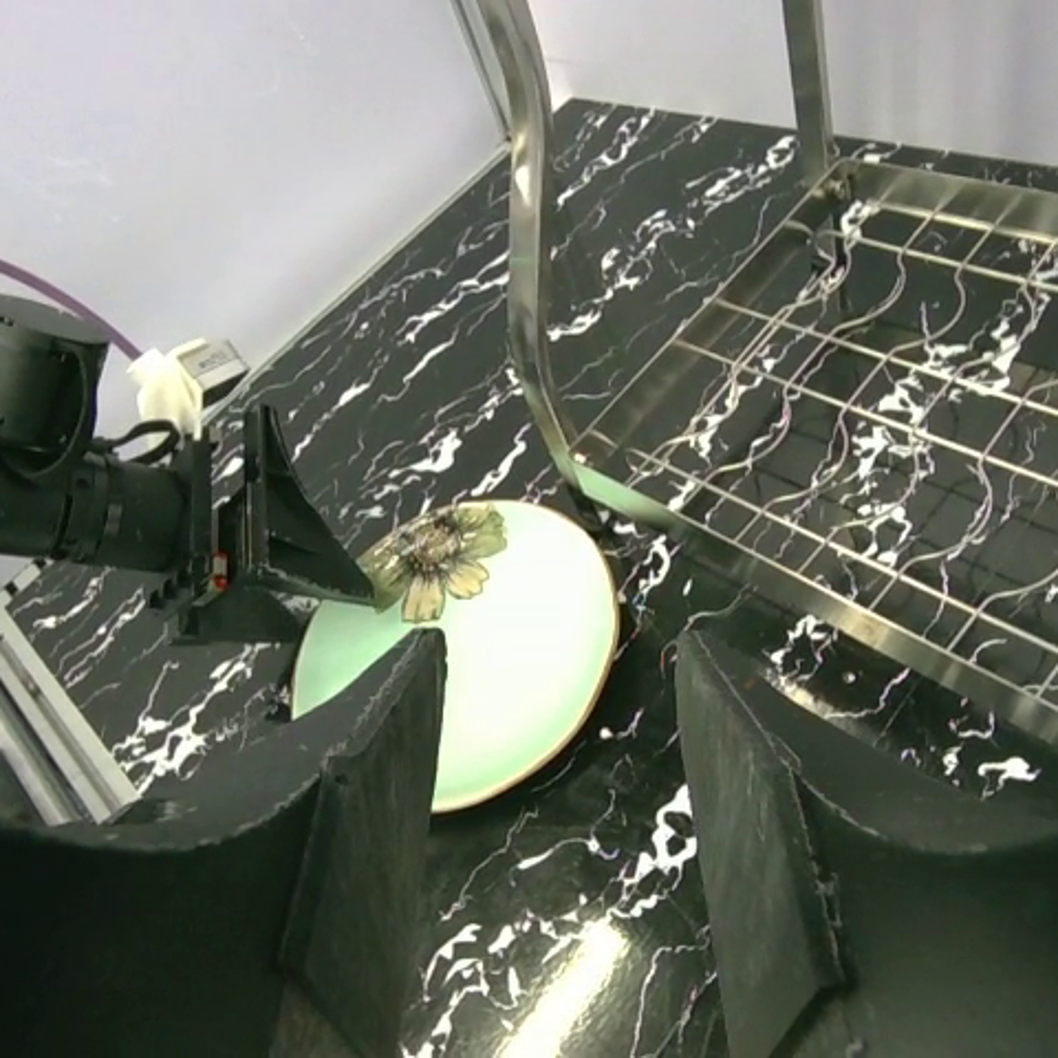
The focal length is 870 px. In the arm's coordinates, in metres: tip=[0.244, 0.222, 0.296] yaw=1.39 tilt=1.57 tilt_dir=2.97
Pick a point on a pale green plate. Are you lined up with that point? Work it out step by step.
Pale green plate: at (519, 578)
Spot straight below the gripper: (777, 1000)
Gap right in the image ≈ -0.116 m
Gap up in the image ≈ 0.232 m
Image right, in the arm's axes = (cos(yaw), sin(yaw)) = (cos(1.39), sin(1.39)) = (0.180, 0.984)
Image up, in the arm's axes = (-sin(yaw), cos(yaw)) = (-0.984, 0.180)
Move = gap right × image right + gap up × image up = -0.116 × (0.180, 0.984) + 0.232 × (-0.984, 0.180) = (-0.249, -0.072) m
New position = tip + move = (0.244, 0.222) + (-0.249, -0.072) = (-0.005, 0.150) m
Length of the move = √((-0.249)² + (-0.072)²) = 0.259 m
Lined up (within 0.02 m)? 0.259 ≥ 0.02, so no
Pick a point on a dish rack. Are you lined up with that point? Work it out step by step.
Dish rack: at (959, 419)
Spot straight below the gripper: (777, 1000)
Gap right in the image ≈ 0.151 m
Gap up in the image ≈ 0.290 m
Image right, in the arm's axes = (cos(yaw), sin(yaw)) = (cos(1.39), sin(1.39)) = (0.180, 0.984)
Image up, in the arm's axes = (-sin(yaw), cos(yaw)) = (-0.984, 0.180)
Move = gap right × image right + gap up × image up = 0.151 × (0.180, 0.984) + 0.290 × (-0.984, 0.180) = (-0.258, 0.201) m
New position = tip + move = (0.244, 0.222) + (-0.258, 0.201) = (-0.014, 0.423) m
Length of the move = √((-0.258)² + 0.201²) = 0.327 m
Lined up (within 0.02 m)? 0.327 ≥ 0.02, so no
